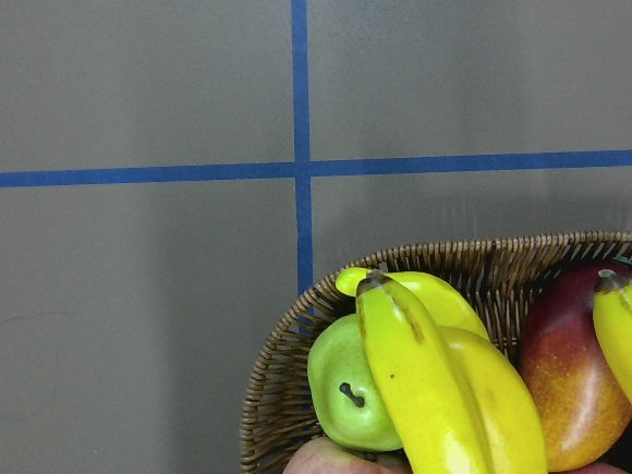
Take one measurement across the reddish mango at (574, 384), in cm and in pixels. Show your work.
Real size: about 9.6 cm
Edge pixels: (558, 279), (587, 463)
Size in the image = sqrt((587 - 558)^2 + (463 - 279)^2) = 186 px
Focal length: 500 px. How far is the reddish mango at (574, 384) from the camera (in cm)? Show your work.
Depth = focal length * real size / size in the image = 500 * 9.6 / 186 = 25.8 cm
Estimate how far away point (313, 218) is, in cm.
32.7
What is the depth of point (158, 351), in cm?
33.4
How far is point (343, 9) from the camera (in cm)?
32.3
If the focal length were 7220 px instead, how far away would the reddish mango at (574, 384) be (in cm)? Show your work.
Depth = focal length * real size / size in the image = 7220 * 9.6 / 186 = 372.6 cm
